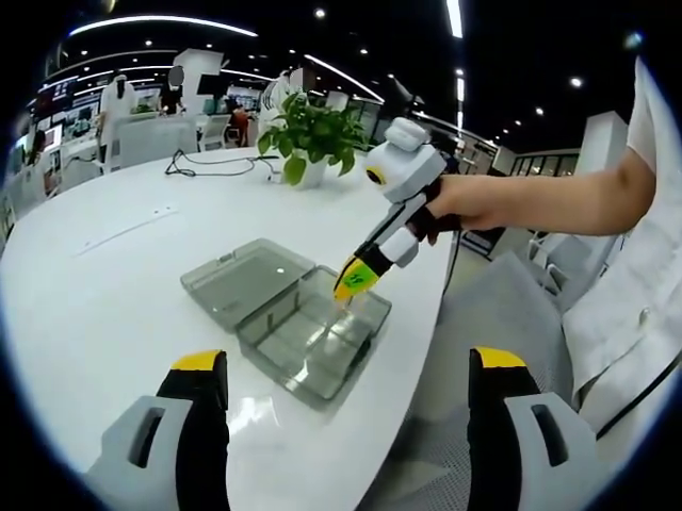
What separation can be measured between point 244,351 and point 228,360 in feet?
0.071

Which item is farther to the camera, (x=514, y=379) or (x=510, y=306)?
(x=510, y=306)

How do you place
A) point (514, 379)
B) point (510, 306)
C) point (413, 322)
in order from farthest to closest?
1. point (413, 322)
2. point (510, 306)
3. point (514, 379)

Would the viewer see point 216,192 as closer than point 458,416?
No

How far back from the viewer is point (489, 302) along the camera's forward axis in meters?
0.280

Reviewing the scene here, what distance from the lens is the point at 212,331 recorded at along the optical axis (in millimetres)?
221

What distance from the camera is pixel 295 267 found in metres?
0.322

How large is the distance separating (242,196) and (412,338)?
0.527 metres

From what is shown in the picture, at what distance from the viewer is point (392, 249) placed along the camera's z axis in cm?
20.3

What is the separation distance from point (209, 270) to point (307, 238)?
222 millimetres

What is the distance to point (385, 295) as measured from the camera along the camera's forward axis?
0.368m

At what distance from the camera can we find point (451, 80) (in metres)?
3.008

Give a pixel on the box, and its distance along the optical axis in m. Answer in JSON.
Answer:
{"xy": [279, 339], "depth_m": 0.245}

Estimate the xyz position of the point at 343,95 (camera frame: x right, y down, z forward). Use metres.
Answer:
(-0.044, -3.739, 4.321)

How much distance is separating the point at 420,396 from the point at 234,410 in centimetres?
21.5

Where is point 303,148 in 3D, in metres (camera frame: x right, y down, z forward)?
(-0.126, -0.316, 0.610)

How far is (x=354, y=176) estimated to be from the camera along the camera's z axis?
3.457 ft

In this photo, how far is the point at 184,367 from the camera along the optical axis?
0.213 ft
